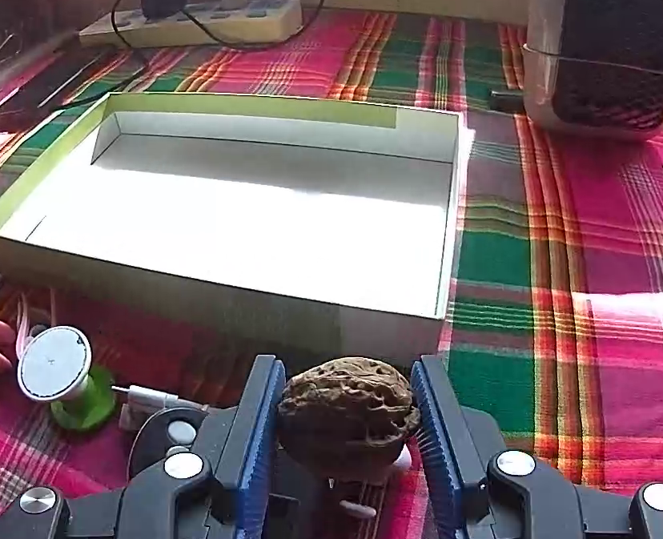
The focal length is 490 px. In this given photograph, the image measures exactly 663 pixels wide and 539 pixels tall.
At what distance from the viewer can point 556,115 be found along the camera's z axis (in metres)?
0.297

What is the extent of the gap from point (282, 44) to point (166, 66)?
0.115m

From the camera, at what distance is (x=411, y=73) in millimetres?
390

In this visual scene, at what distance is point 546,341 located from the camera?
0.201m

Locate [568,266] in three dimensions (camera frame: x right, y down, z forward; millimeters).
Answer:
(121, -1, 231)

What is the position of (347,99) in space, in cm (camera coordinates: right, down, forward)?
(1.2, -12.8, 35.7)

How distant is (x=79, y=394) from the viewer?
0.177 metres

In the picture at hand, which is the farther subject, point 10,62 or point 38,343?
point 10,62

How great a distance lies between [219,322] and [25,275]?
123 mm

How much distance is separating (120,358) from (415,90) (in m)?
0.291

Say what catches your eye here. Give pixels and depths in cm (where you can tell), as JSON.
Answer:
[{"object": "green-based spool", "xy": [82, 400]}, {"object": "brown wrinkled walnut", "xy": [348, 416], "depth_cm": 10.1}, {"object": "box", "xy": [218, 272]}, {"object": "small heater", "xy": [607, 40], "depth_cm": 25.3}]

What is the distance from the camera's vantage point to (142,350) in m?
0.207

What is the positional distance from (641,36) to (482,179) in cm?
15.0

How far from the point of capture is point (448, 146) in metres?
0.281

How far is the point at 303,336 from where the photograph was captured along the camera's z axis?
0.197 metres

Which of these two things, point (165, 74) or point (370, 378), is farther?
point (165, 74)

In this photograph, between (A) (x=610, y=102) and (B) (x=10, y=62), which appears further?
(B) (x=10, y=62)

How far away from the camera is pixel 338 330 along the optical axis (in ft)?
0.615
